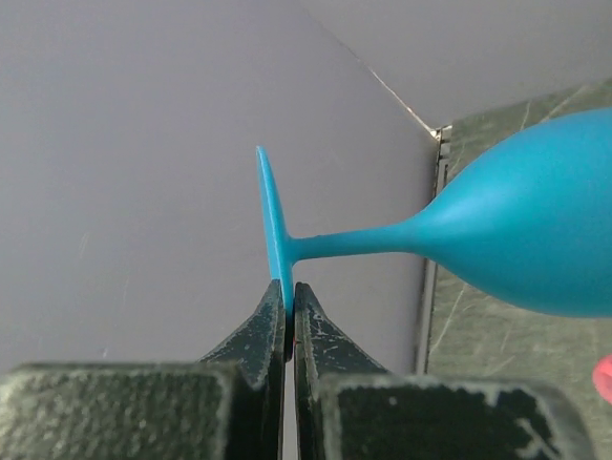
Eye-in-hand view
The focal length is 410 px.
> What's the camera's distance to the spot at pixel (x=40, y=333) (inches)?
The depth is 10.6 inches.
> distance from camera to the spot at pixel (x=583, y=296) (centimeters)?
Estimated at 13.1 centimeters.
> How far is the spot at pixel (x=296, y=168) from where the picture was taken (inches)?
It's roughly 18.1 inches from the lens.
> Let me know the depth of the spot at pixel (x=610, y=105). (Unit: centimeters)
Estimated at 51.2 centimeters.
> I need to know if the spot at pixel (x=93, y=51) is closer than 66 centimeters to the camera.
yes
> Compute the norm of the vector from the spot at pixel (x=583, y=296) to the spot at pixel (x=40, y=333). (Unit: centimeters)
approx 30.5 centimeters
